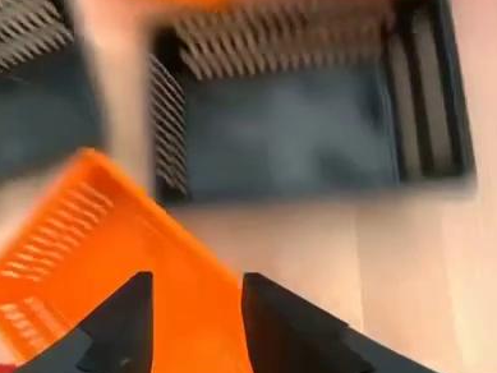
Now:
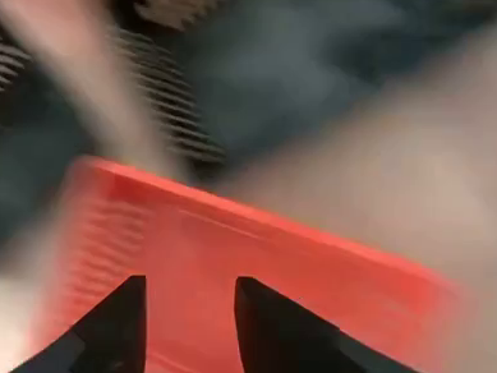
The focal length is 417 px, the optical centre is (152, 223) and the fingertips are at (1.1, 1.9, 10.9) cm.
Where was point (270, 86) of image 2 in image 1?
[257, 156]
